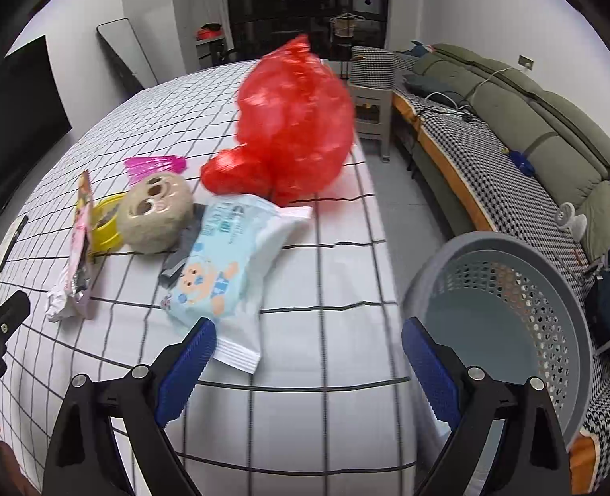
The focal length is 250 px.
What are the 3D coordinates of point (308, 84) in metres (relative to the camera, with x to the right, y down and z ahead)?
(0.002, -0.100, 0.126)

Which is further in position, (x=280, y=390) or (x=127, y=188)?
(x=127, y=188)

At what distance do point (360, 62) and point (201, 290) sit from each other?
150.4 cm

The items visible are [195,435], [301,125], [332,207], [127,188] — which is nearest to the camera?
[195,435]

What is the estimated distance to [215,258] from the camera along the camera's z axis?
0.444 feet

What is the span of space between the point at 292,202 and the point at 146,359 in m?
0.157

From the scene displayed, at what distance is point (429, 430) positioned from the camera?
0.341 ft

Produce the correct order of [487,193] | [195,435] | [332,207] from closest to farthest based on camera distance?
[195,435] → [332,207] → [487,193]

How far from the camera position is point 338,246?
16.4cm

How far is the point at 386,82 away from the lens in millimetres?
1156

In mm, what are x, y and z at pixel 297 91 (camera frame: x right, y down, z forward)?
(-5, -95, 126)

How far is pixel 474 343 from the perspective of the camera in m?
0.289

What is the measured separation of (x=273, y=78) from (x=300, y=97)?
2.3cm

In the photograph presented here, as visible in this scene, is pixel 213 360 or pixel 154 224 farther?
pixel 154 224

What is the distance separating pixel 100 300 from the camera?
14.4 centimetres

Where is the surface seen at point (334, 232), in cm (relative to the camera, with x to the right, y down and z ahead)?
(2.1, -1.1, 17.3)

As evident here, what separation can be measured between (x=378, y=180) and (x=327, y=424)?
1.441 meters

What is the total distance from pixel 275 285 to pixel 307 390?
0.066 metres

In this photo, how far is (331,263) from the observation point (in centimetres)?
15.7

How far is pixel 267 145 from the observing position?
5.69 inches

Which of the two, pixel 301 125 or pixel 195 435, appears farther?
pixel 301 125

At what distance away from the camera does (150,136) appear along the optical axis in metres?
0.328

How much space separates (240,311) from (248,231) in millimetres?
48
